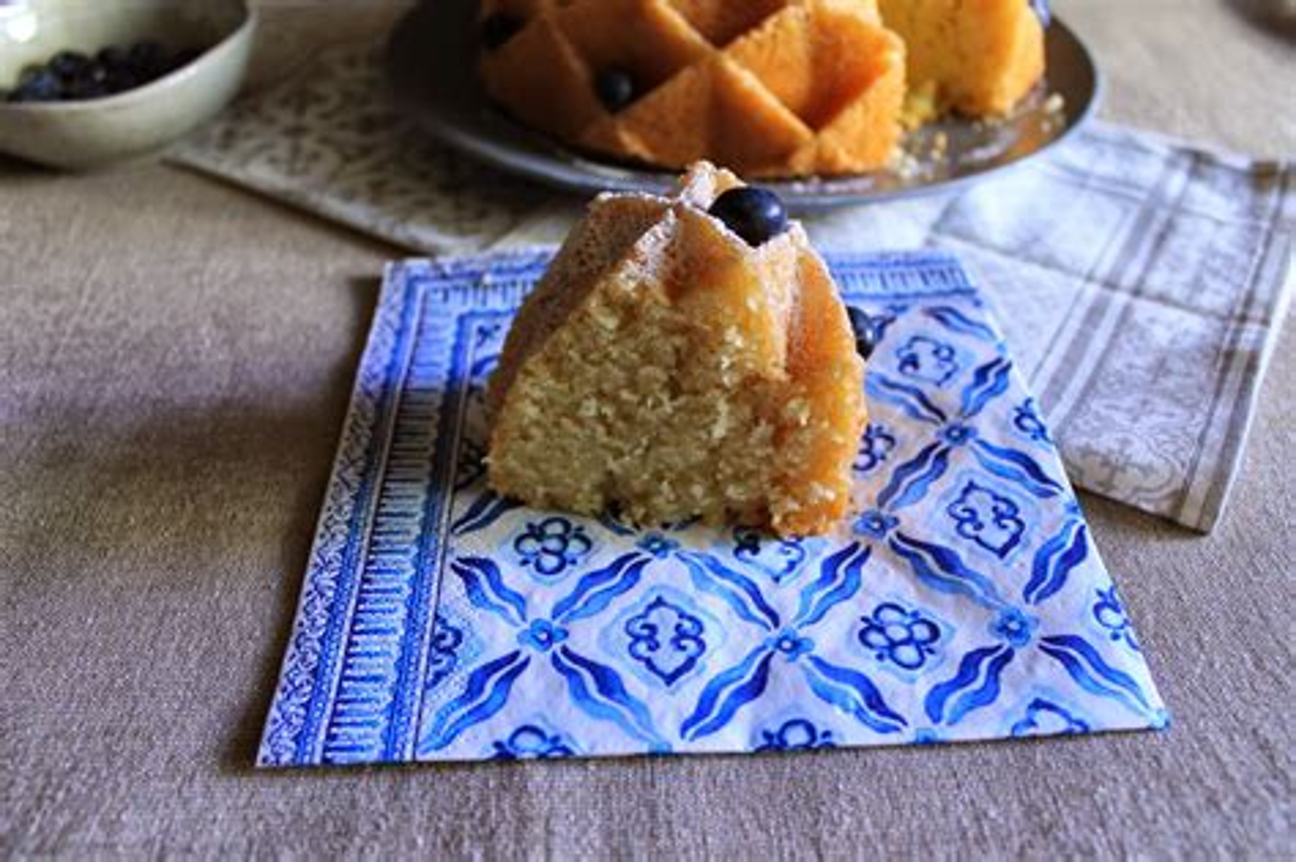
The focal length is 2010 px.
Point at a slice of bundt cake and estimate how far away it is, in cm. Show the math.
Location: (682, 368)
Edge pixels: (490, 389), (854, 348)
Apparent size = √((854 - 490)² + (389 - 348)²) = 366 px
Physical size ≈ 7.9 cm
Depth = focal length · physical size / apparent size = 2010 · 7.9 / 366 = 43.4 cm
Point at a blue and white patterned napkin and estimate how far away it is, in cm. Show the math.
Location: (695, 597)
Edge pixels: (310, 573), (1097, 565)
Apparent size = √((1097 - 310)² + (573 - 565)²) = 787 px
Physical size ≈ 16.7 cm
Depth = focal length · physical size / apparent size = 2010 · 16.7 / 787 = 42.7 cm
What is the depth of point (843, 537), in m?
0.44
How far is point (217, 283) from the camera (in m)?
0.54
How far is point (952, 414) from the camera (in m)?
0.48
